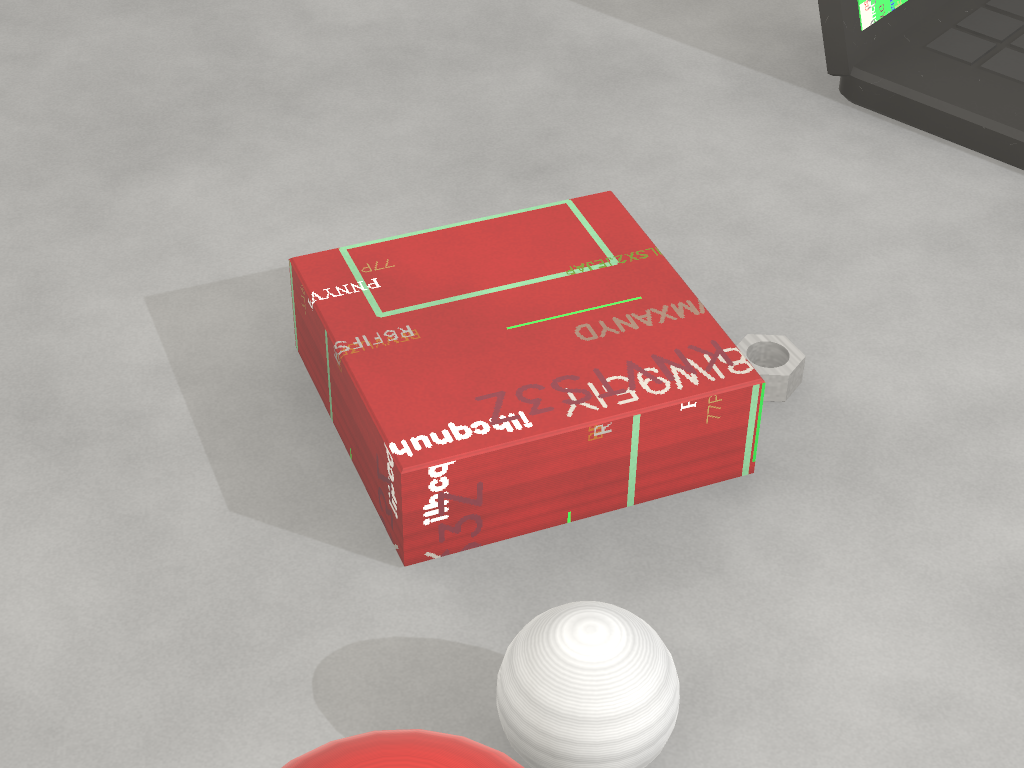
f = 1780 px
1. How distant is the nut at <774, 363> from the ball at <587, 689>?
5.7 inches
2. Which is farther away in this picture, the ball at <587, 689> or the box at <520, 373>?
The box
3. Which object has the greater depth, the nut at <774, 363> or the surface at <296, 171>?
The surface at <296, 171>
